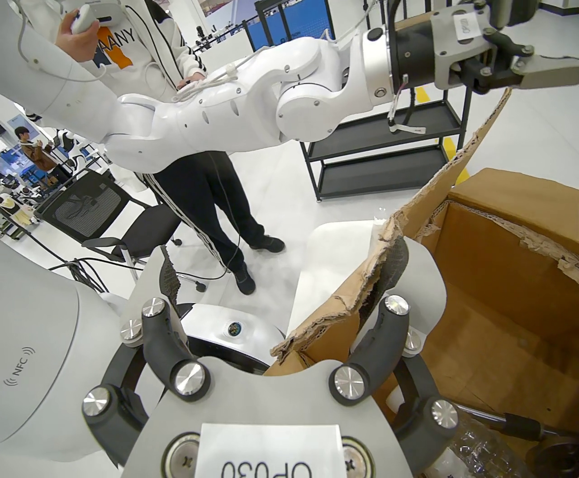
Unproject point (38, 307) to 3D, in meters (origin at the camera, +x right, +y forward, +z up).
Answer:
(-0.268, 0.242, -0.084)

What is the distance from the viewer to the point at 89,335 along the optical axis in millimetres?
274

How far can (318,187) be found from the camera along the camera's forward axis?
1465mm

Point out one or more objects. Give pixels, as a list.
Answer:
- dark metal rod (497, 420)

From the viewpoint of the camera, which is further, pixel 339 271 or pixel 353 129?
pixel 353 129

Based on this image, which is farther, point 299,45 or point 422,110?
point 422,110

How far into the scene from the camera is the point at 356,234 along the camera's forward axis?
1.380ft

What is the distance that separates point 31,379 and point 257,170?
6.451 feet

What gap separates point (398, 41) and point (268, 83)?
0.466 feet

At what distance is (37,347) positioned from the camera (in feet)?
0.725

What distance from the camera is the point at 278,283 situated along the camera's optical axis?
1.191 metres

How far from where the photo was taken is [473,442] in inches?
7.63

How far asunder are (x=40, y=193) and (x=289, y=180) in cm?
372.4

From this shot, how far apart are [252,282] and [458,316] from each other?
3.381 feet

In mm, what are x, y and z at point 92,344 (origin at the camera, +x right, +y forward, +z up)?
(-226, 271, -139)

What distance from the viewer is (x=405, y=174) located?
1221 mm

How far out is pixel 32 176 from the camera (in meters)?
3.016

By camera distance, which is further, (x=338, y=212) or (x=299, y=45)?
(x=338, y=212)
